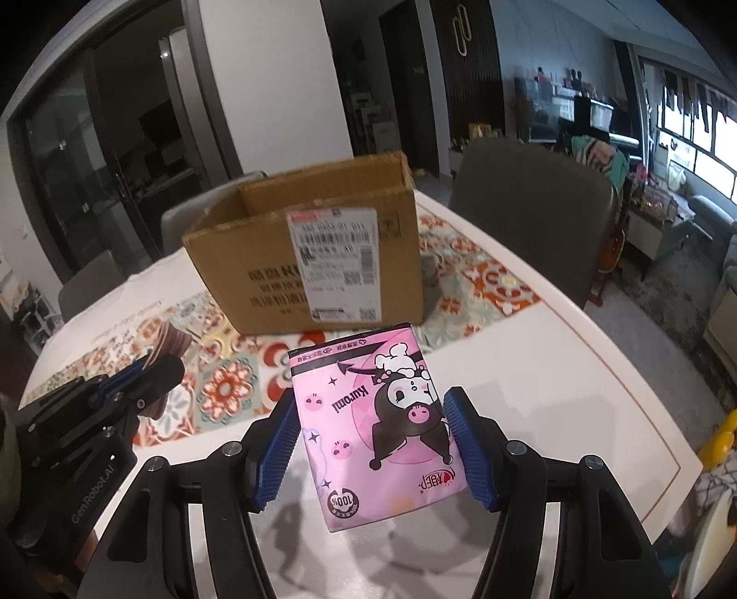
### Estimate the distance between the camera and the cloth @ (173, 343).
roughly 13.2 cm

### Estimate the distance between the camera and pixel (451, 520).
roughly 16.1 cm

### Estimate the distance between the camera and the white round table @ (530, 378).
roughly 23.1 cm

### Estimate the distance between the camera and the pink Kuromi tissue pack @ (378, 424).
roughly 9.0 cm

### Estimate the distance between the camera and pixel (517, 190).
roughly 40.8 cm

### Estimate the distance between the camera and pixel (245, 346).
roughly 32.3 cm

